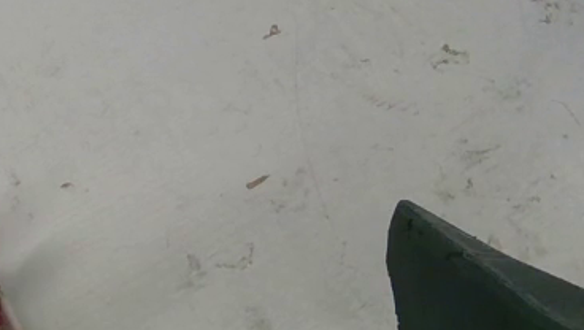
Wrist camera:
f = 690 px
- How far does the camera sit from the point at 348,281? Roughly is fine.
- 32cm
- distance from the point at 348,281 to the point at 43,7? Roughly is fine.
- 24cm
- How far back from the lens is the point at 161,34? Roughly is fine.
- 38cm
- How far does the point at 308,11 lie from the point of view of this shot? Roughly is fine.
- 39cm
